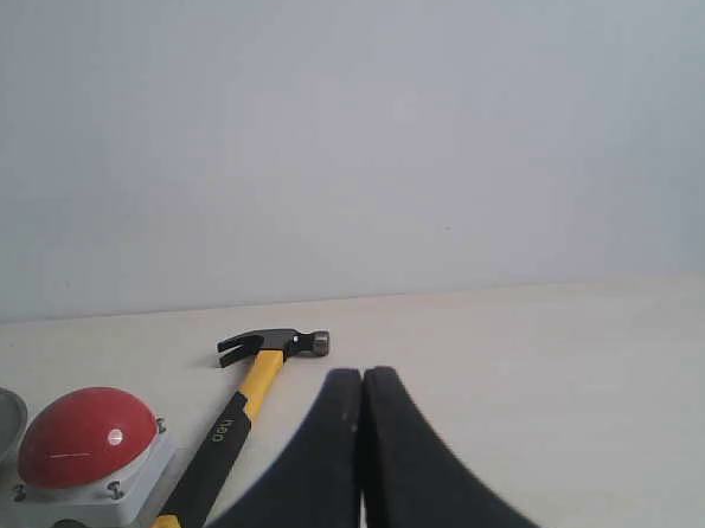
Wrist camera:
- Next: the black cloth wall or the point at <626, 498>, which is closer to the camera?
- can't see any black cloth wall
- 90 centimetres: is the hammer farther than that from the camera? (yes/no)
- no
